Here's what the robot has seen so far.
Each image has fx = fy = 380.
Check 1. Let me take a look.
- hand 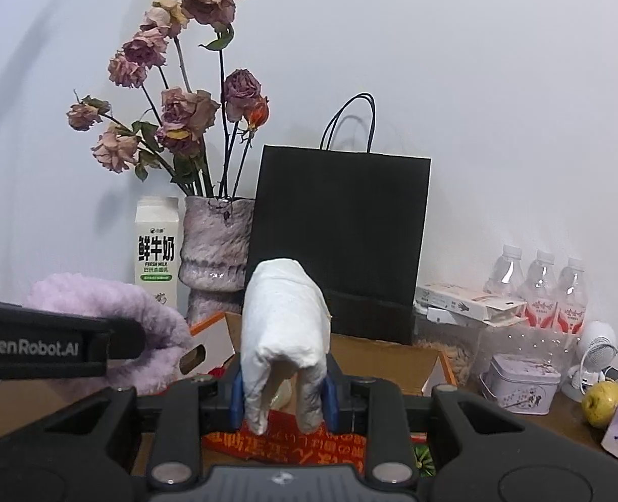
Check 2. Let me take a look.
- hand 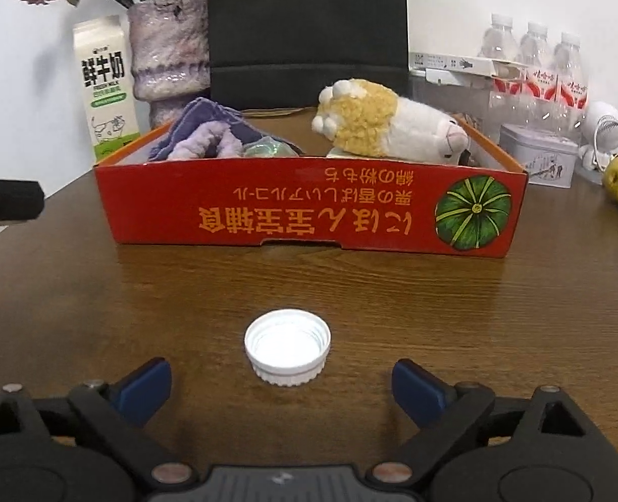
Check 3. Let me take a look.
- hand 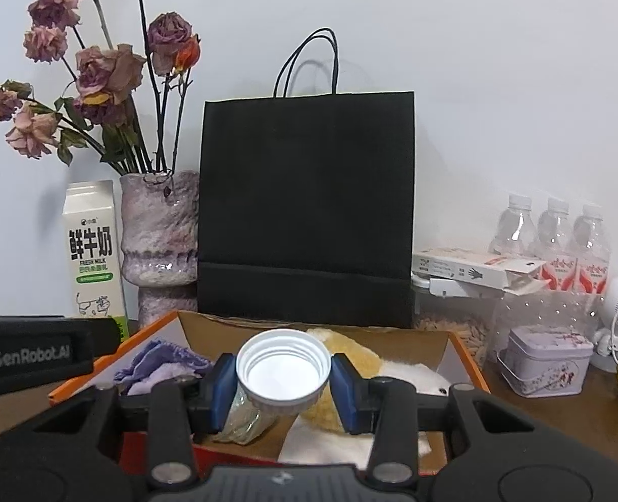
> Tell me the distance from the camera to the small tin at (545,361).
approximately 354 mm
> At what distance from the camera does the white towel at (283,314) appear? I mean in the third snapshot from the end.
approximately 121 mm
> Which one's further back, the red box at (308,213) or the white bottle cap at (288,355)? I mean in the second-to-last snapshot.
the red box
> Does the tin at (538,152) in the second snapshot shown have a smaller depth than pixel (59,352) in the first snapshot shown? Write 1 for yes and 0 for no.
0
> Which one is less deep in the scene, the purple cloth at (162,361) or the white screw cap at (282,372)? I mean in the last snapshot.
the white screw cap
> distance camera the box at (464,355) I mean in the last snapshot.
approximately 328 mm
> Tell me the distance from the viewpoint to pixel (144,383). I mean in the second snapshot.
approximately 107 mm
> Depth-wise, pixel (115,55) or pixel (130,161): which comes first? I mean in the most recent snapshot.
pixel (115,55)
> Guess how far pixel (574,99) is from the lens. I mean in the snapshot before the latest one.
approximately 433 mm
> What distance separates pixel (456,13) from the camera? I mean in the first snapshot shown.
approximately 540 mm
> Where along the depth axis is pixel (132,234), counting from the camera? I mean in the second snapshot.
approximately 287 mm
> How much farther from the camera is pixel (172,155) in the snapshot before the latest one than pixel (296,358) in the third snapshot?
144 mm
